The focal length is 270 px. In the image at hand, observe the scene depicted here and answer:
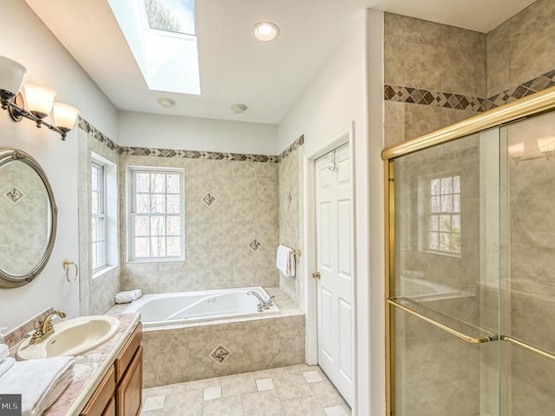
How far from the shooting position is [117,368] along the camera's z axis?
1338 millimetres

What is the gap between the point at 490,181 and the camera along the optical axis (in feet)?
4.43

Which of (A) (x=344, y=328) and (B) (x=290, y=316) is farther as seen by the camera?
(B) (x=290, y=316)

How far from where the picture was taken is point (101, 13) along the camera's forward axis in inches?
61.9

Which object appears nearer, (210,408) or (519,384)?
(519,384)

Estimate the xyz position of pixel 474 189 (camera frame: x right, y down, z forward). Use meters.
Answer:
(1.02, -0.09, 1.43)

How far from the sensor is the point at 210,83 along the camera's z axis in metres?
2.44

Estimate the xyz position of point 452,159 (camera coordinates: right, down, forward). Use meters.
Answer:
(0.92, -0.26, 1.44)

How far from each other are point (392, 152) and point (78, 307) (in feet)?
8.23

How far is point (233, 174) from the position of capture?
11.2 ft

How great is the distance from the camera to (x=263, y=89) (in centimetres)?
255

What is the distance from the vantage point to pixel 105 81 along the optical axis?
92.5 inches

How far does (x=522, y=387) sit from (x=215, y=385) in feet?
6.79

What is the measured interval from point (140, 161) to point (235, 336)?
2.24 m

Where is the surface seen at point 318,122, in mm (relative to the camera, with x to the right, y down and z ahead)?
(346, -739, 2307)

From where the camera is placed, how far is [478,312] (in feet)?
4.63

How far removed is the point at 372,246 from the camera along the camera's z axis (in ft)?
5.32

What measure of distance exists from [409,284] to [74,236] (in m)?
2.39

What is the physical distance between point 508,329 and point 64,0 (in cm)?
299

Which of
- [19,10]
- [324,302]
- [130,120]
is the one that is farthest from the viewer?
[130,120]

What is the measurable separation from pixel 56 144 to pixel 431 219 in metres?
2.47

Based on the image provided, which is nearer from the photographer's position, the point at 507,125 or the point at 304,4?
the point at 507,125

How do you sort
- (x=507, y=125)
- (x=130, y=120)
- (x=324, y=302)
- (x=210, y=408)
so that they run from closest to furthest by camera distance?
(x=507, y=125) < (x=210, y=408) < (x=324, y=302) < (x=130, y=120)
